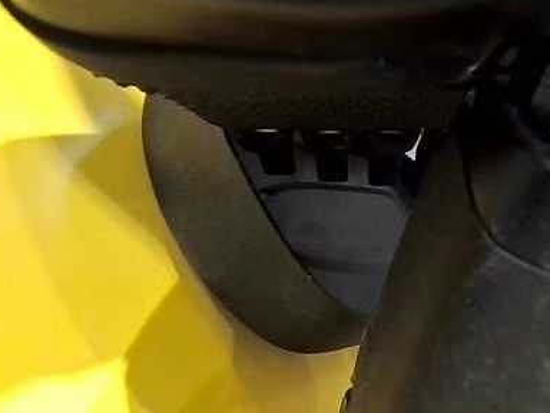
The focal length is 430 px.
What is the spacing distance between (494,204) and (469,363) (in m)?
0.025

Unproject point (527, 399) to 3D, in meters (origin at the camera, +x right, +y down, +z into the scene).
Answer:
(0.038, 0.029, 0.059)

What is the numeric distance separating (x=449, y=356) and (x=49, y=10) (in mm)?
70

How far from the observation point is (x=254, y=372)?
0.138 meters

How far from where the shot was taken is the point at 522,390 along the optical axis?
5.9 centimetres

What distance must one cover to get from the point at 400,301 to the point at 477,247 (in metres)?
0.018

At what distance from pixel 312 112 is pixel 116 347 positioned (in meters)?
0.084

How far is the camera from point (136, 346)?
0.123 m

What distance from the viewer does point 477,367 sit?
0.060 metres

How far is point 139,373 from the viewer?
0.120 metres

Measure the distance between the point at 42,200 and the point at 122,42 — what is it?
0.255 feet

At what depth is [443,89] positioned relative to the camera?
0.057 m

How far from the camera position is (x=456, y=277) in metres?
0.057

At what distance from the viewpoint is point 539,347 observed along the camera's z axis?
5.5cm

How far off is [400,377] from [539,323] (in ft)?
0.081

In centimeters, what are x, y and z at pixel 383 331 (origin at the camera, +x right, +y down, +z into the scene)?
(1.8, 2.2, 7.2)

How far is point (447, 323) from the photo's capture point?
0.194 feet

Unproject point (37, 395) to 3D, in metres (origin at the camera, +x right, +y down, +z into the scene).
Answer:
(-0.050, 0.041, 0.107)
